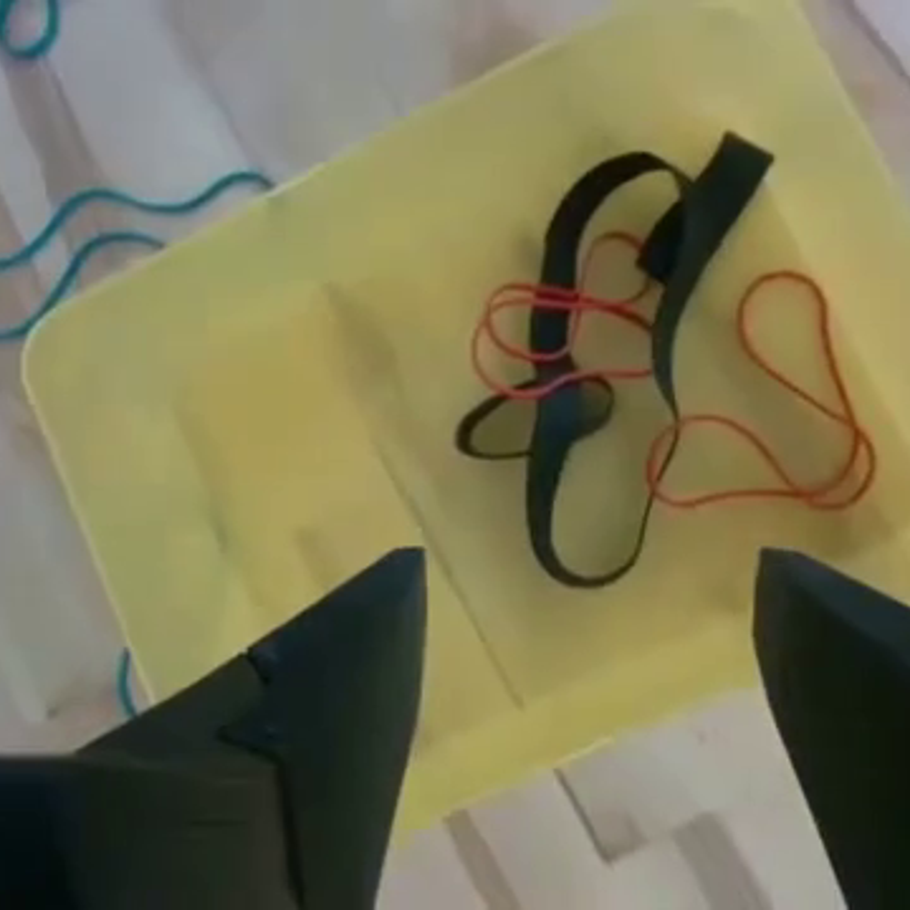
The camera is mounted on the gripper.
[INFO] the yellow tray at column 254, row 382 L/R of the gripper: Left.
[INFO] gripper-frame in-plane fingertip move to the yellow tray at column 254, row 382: Left 114 mm, then down 28 mm.
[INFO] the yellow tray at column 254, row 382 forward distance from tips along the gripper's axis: 203 mm.
